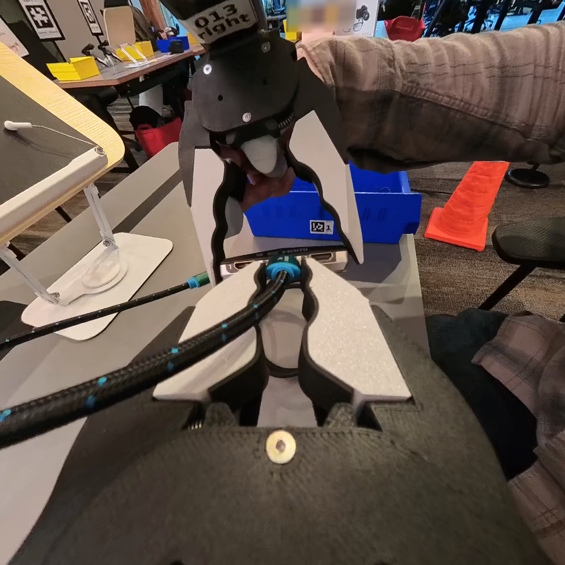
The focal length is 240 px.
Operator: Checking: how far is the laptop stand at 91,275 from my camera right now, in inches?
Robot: 16.5
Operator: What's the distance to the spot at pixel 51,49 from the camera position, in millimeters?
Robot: 2489
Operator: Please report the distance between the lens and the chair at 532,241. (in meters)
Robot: 0.295
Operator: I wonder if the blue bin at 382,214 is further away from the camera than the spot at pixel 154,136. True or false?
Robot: False
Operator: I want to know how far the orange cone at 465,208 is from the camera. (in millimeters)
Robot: 1244
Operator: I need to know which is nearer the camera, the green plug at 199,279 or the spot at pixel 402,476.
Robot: spot at pixel 402,476
